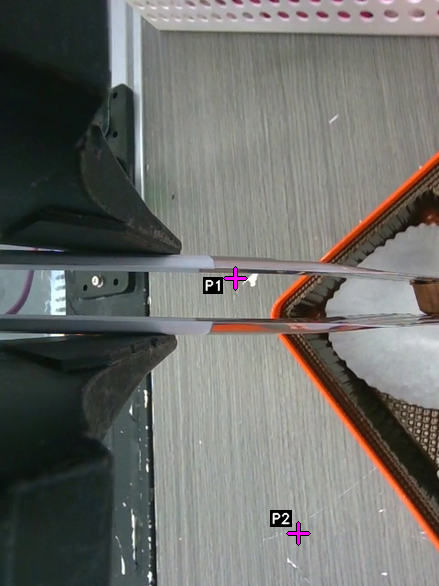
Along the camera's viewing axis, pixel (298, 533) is 253 mm out.
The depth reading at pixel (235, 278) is 298 mm.
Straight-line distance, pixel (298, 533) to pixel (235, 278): 177 mm.
